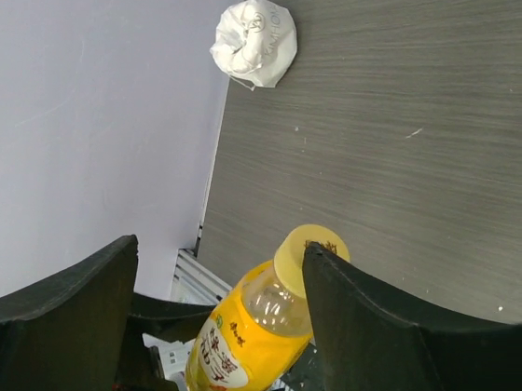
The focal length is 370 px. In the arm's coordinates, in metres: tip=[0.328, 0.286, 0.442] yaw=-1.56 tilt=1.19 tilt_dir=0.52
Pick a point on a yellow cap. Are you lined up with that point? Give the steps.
Yellow cap: pixel (289, 257)
Spot straight below the gripper: (287, 245)
Gap right in the picture ≈ 0.002 m
Gap up in the picture ≈ -0.006 m
Picture right, in the arm's axes = (cos(yaw), sin(yaw)) = (cos(-1.56), sin(-1.56)) = (0.011, -1.000)
Picture up, in the arm's axes = (-sin(yaw), cos(yaw)) = (1.000, 0.011)
Move = gap right · picture right + gap up · picture up = 0.002 · (0.011, -1.000) + (-0.006) · (1.000, 0.011) = (-0.006, -0.002) m
New position = tip + move = (0.328, 0.286) + (-0.006, -0.002) = (0.322, 0.284) m
Length of the move = √((-0.006)² + (-0.002)²) = 0.006 m
Lined up (within 0.02 m)? 0.006 < 0.02, so yes
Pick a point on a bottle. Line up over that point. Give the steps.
Bottle: pixel (257, 331)
Spot straight below the gripper: (287, 245)
Gap right in the picture ≈ -0.025 m
Gap up in the picture ≈ -0.047 m
Picture right, in the arm's axes = (cos(yaw), sin(yaw)) = (cos(-1.56), sin(-1.56)) = (0.011, -1.000)
Picture up, in the arm's axes = (-sin(yaw), cos(yaw)) = (1.000, 0.011)
Move = gap right · picture right + gap up · picture up = -0.025 · (0.011, -1.000) + (-0.047) · (1.000, 0.011) = (-0.047, 0.024) m
New position = tip + move = (0.328, 0.286) + (-0.047, 0.024) = (0.281, 0.310) m
Length of the move = √((-0.047)² + 0.024²) = 0.053 m
Lined up to begin with (within 0.02 m)? 0.053 ≥ 0.02, so no
